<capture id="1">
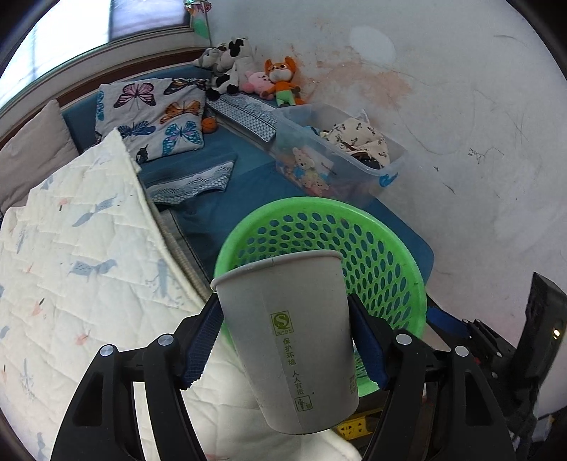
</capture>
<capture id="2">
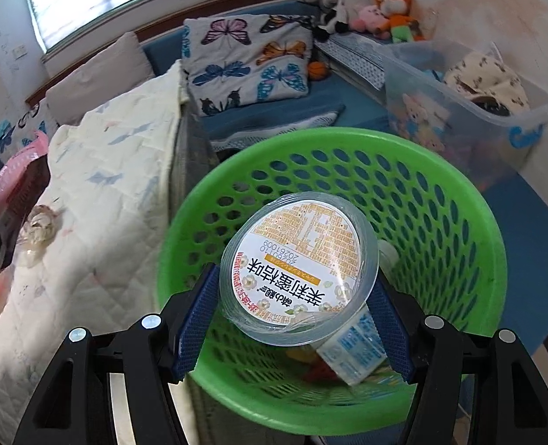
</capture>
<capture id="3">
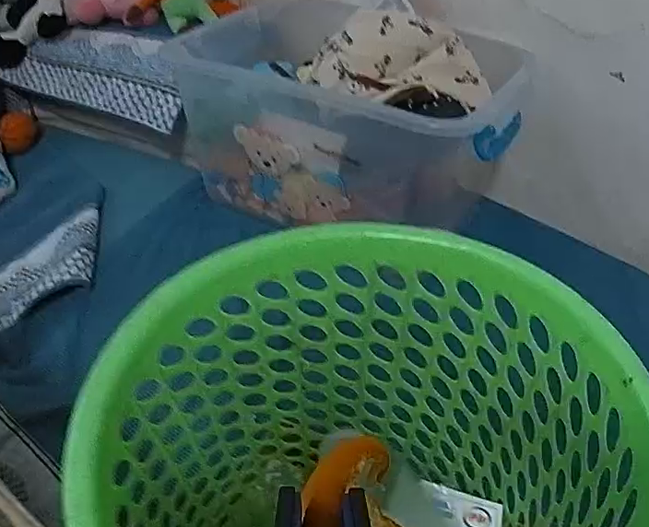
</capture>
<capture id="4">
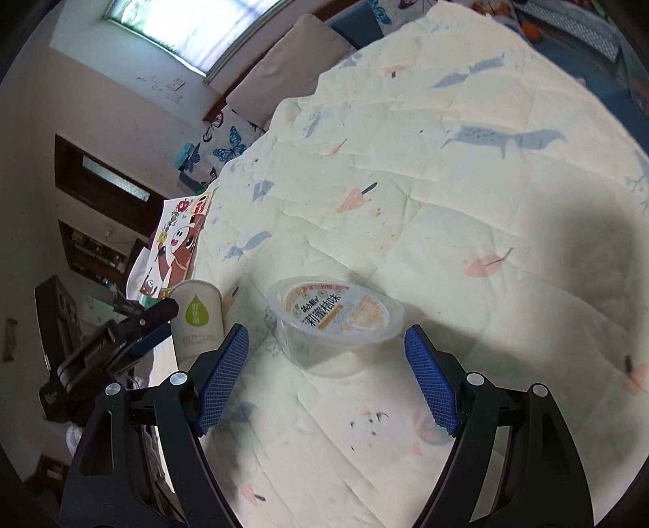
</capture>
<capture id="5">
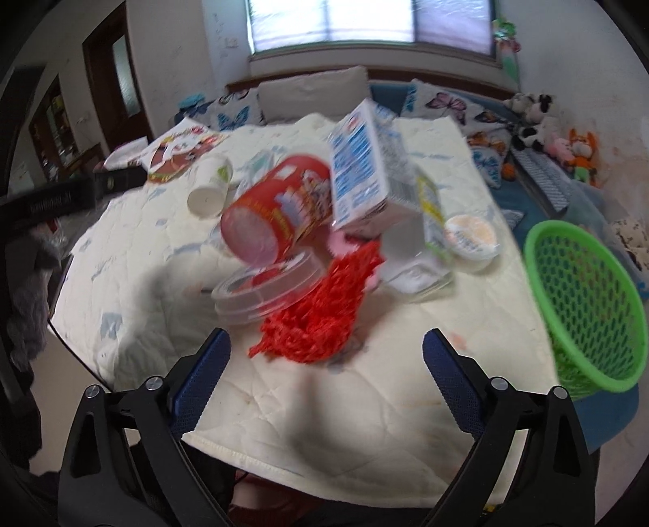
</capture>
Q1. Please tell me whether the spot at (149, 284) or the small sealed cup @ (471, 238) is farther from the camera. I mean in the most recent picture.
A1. the spot at (149, 284)

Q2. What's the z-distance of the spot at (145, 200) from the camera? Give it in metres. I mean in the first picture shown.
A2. That's 0.277 m.

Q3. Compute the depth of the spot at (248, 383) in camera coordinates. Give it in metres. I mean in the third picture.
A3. The depth is 0.341 m.

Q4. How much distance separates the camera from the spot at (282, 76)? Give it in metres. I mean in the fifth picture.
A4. 1.350 m, roughly.

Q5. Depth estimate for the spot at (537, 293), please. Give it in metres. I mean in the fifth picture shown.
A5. Around 0.182 m.

